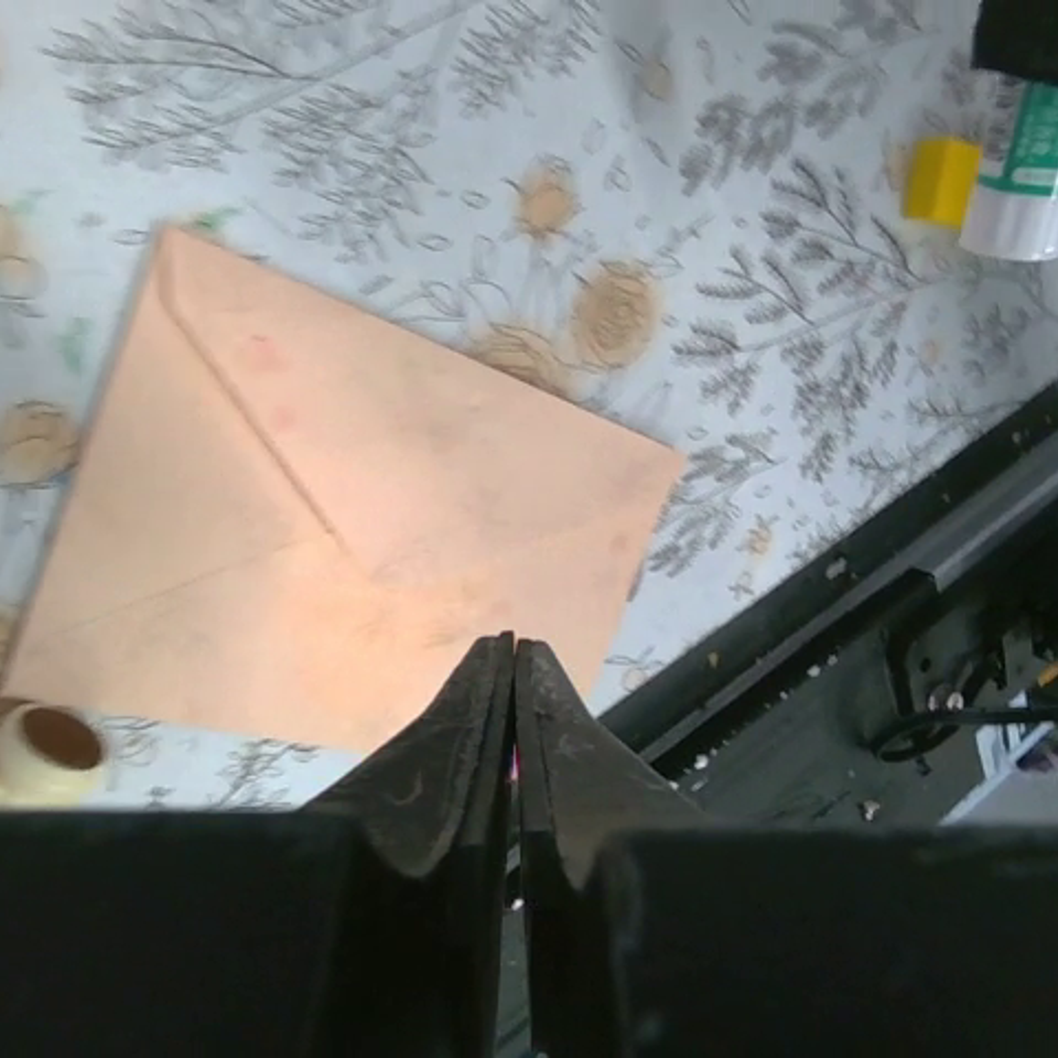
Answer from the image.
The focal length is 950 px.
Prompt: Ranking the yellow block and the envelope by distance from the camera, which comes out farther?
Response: yellow block

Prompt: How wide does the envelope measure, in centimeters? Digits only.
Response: 11.0

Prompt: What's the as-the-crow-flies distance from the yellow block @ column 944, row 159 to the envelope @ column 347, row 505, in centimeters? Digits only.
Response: 22.4

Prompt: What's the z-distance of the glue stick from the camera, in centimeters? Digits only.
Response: 17.4

